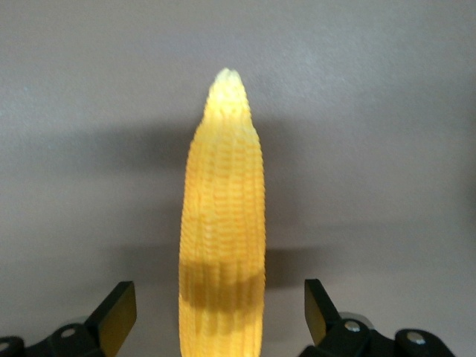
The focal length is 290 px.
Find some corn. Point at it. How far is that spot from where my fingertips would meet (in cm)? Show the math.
Where the fingertips would meet: pixel (220, 284), depth ~ 16.4 cm
Corn: pixel (222, 234), depth ~ 14.4 cm
Forward = object depth - fingertip depth = 14.4 - 16.4 = -2.0 cm
Right of the fingertips ~ 0.2 cm
Down from the fingertips ~ -3.2 cm
Total distance = sqrt(forward**2 + right**2 + down**2) = sqrt((-2.0)**2 + 0.2**2 + (-3.2)**2) = 3.8 cm
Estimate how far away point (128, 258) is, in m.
0.19
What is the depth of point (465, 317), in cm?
19.1
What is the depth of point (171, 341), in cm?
20.4
